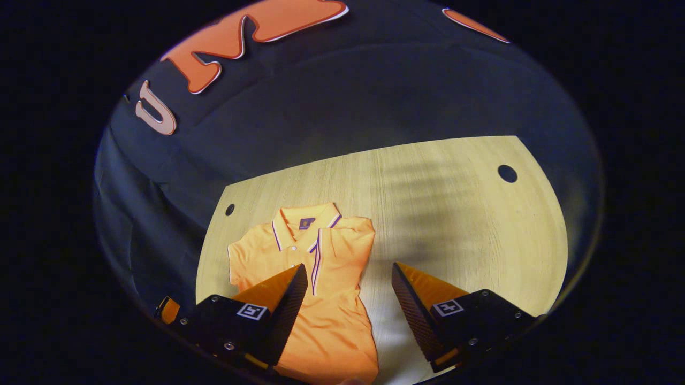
Depth reading at pixel (x=248, y=192) (m)? Reply in plain English.
It's roughly 0.525m from the lens.

0.8m: is pixel (x=328, y=135) farther than that from the camera? (yes/no)
No

Is it pixel (x=366, y=138) or pixel (x=245, y=171) that's farther from the camera? Reply in plain English.
Looks like pixel (x=245, y=171).

How much distance lies between pixel (x=453, y=206) and pixel (x=328, y=135), point to point (m)? Reply in plain English.
Estimated: 0.318m.

Estimate the real-world distance between pixel (x=245, y=171) and pixel (x=366, y=138). Answer in m. Reply in plain English.
Straight line: 0.429m.

What distance is pixel (x=290, y=123) from the camera at (m)? Reply in plain English.
Close to 0.340m.

How far is pixel (x=403, y=225) from where the picture was taken (m)? Reply in plain English.
The camera is 0.283m from pixel (x=403, y=225).

How far is pixel (x=403, y=225) located from pixel (x=248, y=192) (m)? Reply in plain English.
I get 0.501m.

